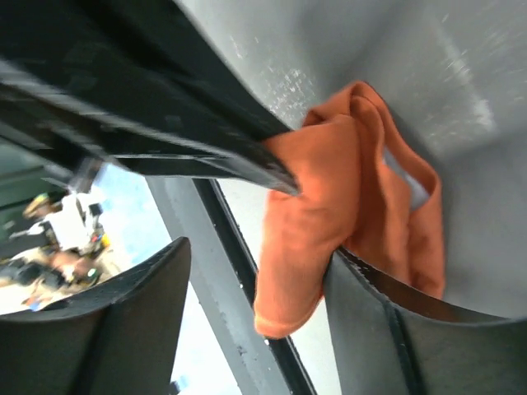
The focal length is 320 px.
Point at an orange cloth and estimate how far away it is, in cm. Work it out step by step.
Pixel: (352, 205)
Edges: (266, 212), (440, 203)
Apparent span = sqrt((440 - 266)**2 + (212 - 203)**2) = 174 px
True span ~ 6.8 cm
Distance from the camera = focal length * true span / apparent span = 320 * 6.8 / 174 = 12.5 cm
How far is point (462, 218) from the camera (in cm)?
11.6
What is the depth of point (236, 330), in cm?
32.0
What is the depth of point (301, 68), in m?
0.15
